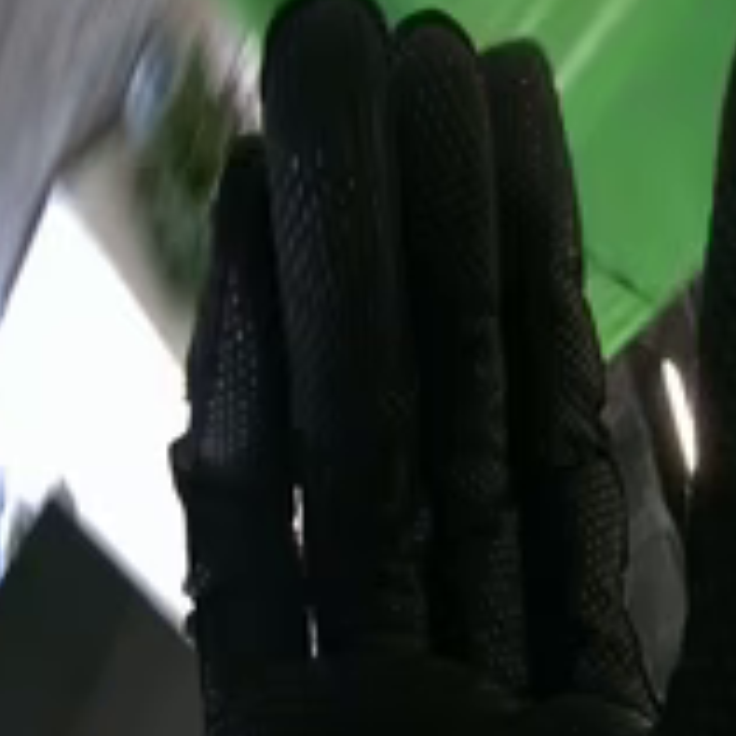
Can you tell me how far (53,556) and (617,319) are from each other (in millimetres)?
1352

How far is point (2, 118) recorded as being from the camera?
2058 mm

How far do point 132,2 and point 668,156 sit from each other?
2.02m

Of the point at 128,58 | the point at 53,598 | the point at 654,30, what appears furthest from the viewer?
the point at 128,58

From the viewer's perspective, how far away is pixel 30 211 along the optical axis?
2443mm

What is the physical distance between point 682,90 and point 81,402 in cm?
259.9

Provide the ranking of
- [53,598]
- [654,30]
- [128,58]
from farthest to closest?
[128,58] > [654,30] > [53,598]

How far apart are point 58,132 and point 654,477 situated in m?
2.73

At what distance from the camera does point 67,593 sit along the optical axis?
767 millimetres

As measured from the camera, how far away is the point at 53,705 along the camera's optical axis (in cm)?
72.5

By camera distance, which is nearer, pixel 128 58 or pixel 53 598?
pixel 53 598

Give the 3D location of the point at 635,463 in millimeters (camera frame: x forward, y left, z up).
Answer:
(2446, -1311, -263)

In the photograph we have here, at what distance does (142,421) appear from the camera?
2.61 meters

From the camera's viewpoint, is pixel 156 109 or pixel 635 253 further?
pixel 156 109

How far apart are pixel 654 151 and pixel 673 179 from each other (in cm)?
6.5

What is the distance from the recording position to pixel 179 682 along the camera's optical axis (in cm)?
81.4

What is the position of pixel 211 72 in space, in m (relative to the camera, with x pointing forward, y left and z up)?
(2.567, 0.723, 0.781)

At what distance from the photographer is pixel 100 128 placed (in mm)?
2491

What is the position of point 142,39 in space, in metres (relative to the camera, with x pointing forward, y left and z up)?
(2.384, 0.965, 0.796)

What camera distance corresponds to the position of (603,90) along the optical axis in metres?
1.32

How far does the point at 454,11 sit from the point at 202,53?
1580 mm

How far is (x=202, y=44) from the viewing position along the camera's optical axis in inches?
99.36

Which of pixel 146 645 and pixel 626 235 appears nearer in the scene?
pixel 146 645
